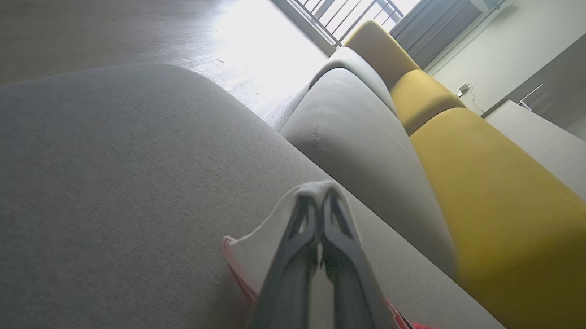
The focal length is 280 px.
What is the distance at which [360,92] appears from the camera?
1.178m

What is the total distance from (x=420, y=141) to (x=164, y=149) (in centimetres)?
143.4

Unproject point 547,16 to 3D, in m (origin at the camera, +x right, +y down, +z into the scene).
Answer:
(1.862, -1.101, 1.826)

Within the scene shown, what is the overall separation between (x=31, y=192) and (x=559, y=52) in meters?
2.266

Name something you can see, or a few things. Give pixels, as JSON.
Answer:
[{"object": "white cloth", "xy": [273, 239]}]

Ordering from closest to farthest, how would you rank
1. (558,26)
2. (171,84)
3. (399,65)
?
1. (171,84)
2. (558,26)
3. (399,65)

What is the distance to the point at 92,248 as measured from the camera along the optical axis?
16.8 centimetres

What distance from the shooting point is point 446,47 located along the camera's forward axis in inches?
125.07

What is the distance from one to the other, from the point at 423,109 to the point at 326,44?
7.270 ft

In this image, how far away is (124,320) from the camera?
0.152 m

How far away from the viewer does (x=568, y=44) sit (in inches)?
56.94

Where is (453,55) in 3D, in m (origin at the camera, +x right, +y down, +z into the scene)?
(1.698, -1.161, 2.796)

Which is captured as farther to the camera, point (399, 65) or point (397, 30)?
point (397, 30)

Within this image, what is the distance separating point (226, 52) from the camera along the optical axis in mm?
1498

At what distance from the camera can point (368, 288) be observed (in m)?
0.064

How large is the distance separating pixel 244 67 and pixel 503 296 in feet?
4.804

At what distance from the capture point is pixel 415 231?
2.162 ft

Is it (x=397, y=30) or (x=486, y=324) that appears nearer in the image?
(x=486, y=324)
